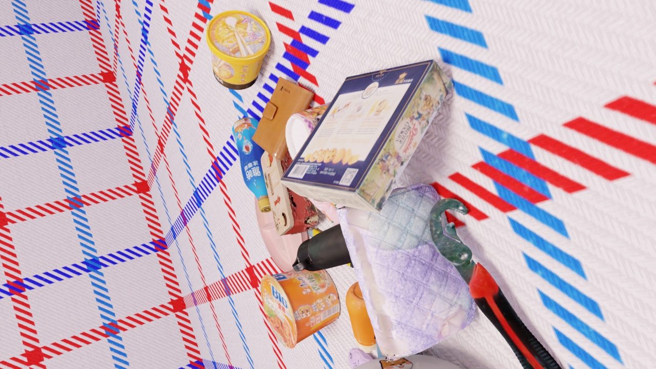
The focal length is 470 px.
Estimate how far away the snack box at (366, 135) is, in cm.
58.1
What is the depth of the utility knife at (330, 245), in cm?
87.5
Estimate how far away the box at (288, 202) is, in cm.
90.3
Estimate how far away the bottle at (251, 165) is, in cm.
98.4
